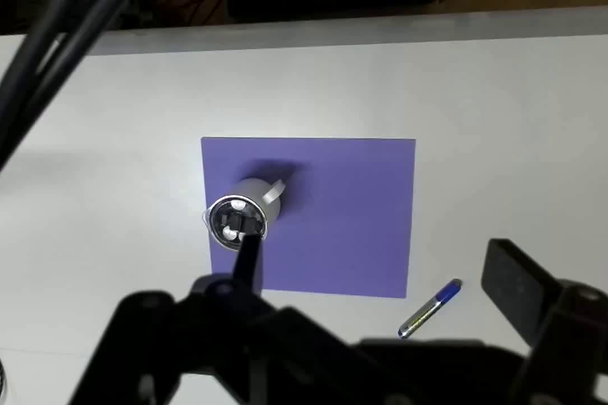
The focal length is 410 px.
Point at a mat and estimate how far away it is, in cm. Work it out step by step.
Location: (353, 196)
Edges: (305, 291), (308, 137)
Apparent span = sqrt((308 - 305)^2 + (291 - 137)^2) = 154 px
Physical span ≈ 26.0 cm
Distance = focal length * physical span / apparent span = 410 * 26.0 / 154 = 69.2 cm
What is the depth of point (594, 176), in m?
0.580
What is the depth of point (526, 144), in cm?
58.0
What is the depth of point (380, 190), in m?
0.631
